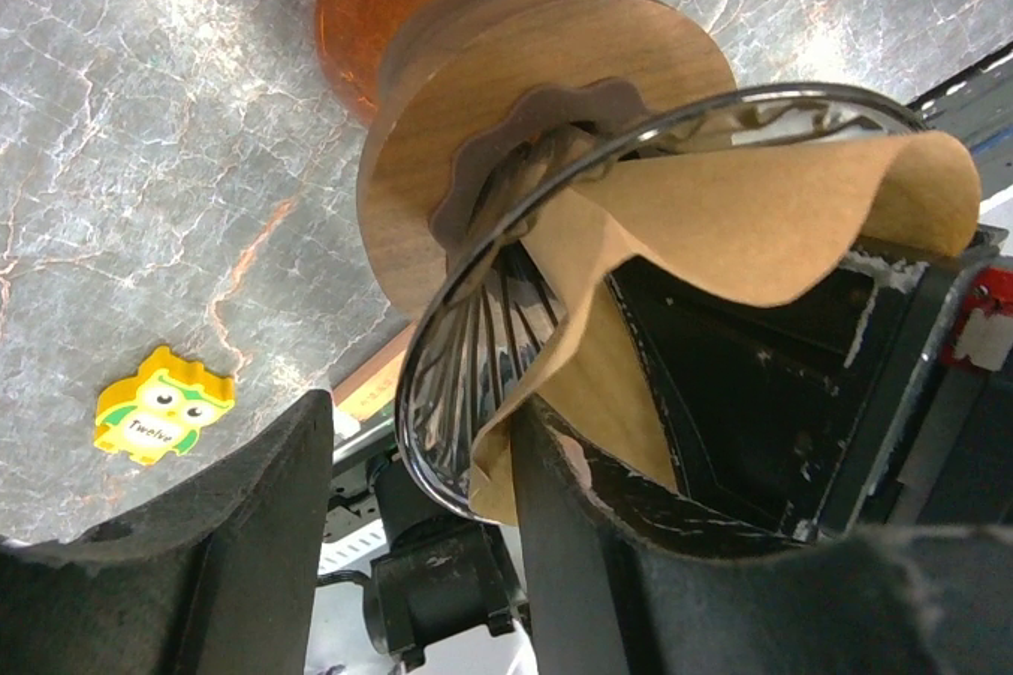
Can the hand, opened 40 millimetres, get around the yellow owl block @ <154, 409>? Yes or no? No.
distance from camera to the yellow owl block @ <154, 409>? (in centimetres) 34.5
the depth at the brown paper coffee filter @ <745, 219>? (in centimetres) 7.8
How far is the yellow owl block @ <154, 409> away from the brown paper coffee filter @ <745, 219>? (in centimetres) 33.0
